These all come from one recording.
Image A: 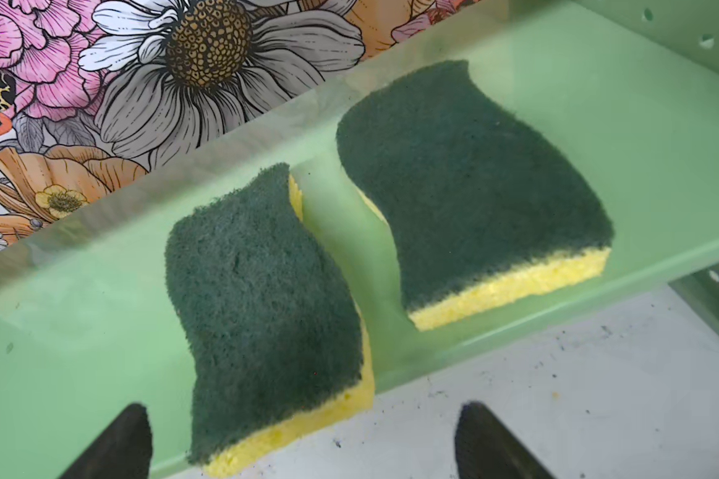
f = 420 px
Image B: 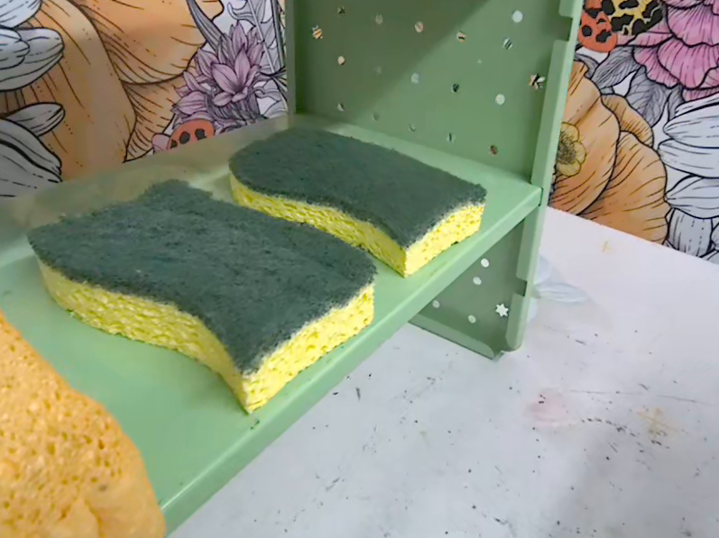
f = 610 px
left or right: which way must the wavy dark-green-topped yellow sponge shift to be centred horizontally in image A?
Left.

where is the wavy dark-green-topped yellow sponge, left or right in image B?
Left.

